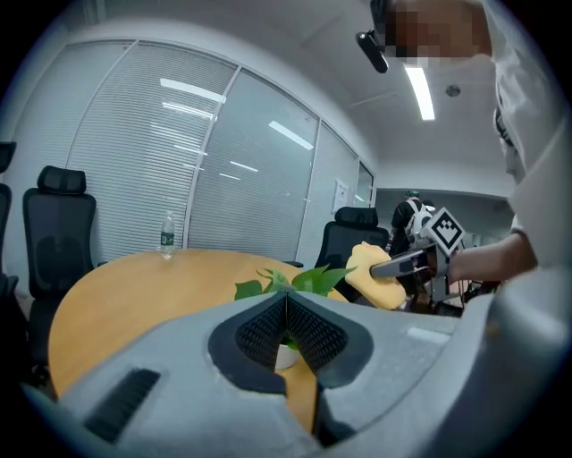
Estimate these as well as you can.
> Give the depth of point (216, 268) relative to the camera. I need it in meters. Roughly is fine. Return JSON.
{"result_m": 0.57}
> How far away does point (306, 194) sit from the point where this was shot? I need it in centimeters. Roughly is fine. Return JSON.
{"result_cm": 148}
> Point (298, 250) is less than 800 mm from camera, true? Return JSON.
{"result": false}
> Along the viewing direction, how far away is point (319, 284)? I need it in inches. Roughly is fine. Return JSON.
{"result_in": 9}
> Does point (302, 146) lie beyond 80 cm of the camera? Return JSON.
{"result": true}
